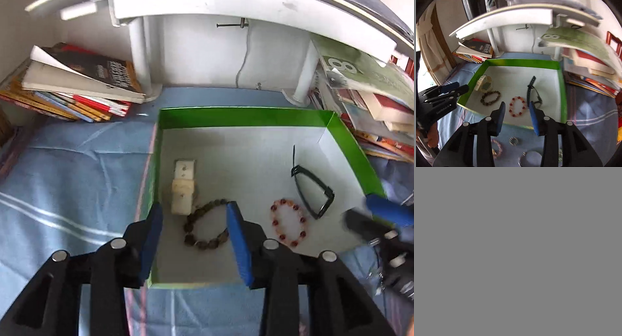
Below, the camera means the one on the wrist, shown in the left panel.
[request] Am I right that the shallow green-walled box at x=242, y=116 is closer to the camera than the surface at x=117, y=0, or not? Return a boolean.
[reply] False
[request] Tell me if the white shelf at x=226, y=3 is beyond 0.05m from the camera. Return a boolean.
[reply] True
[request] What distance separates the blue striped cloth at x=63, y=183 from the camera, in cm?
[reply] Roughly 24.2cm.
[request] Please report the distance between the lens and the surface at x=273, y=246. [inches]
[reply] Roughly 3.1in.
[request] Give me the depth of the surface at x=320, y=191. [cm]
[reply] Roughly 26.3cm.
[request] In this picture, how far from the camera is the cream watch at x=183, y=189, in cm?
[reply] Roughly 19.4cm.
